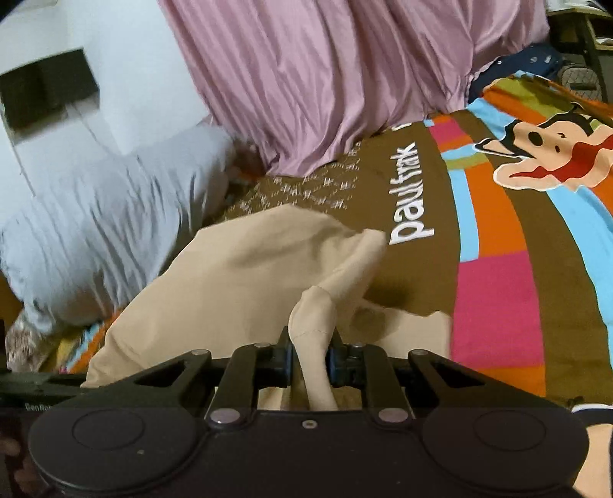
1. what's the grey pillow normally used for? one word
Sleeping
2. The pink curtain seen at <345, 77> is how far from the camera in centimetres?
82.9
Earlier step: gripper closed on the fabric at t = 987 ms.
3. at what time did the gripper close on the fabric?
At 987 ms
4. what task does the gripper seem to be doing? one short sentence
It seems to be picking up or folding a beige cloth on a bed.
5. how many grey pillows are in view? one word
One
